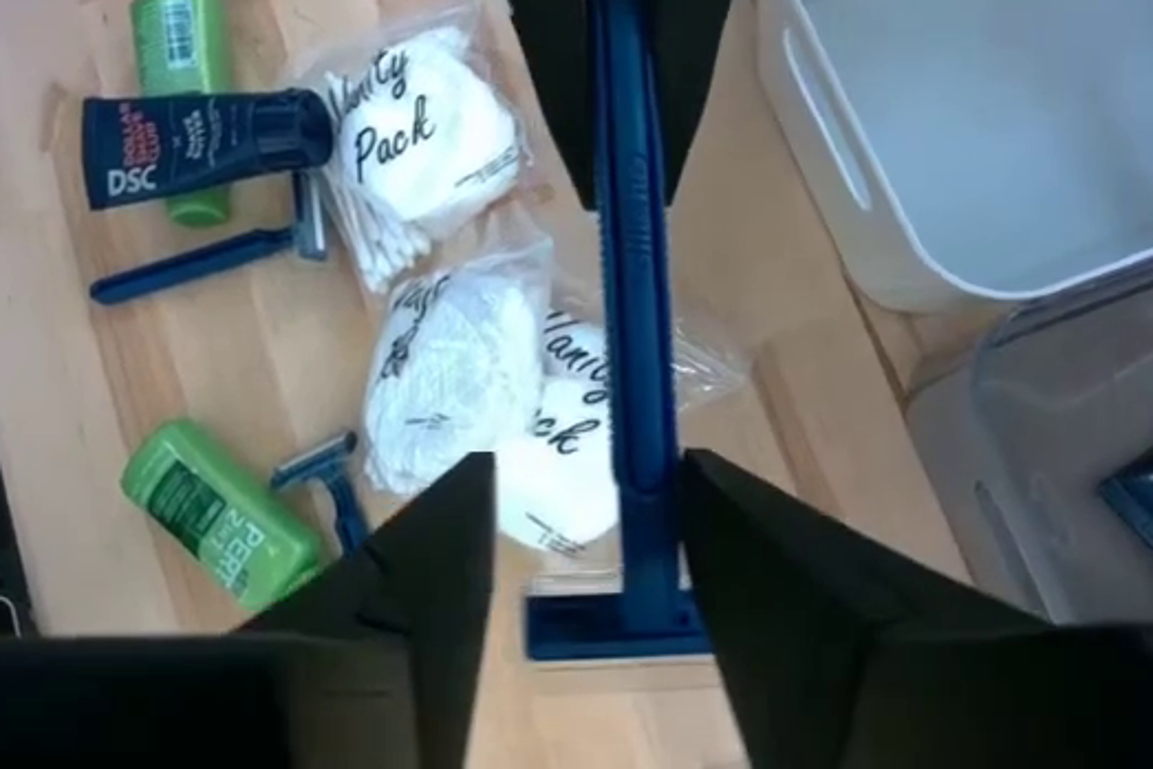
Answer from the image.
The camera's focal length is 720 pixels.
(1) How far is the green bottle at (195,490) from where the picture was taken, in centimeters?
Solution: Around 27.1cm.
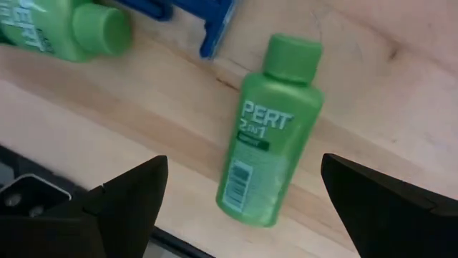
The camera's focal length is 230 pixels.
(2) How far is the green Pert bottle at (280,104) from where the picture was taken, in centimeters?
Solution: Around 10.1cm.
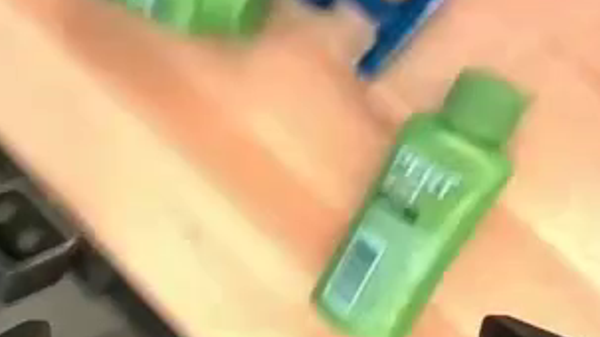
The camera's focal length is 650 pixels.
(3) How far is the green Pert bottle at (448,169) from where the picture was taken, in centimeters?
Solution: Around 20.0cm.
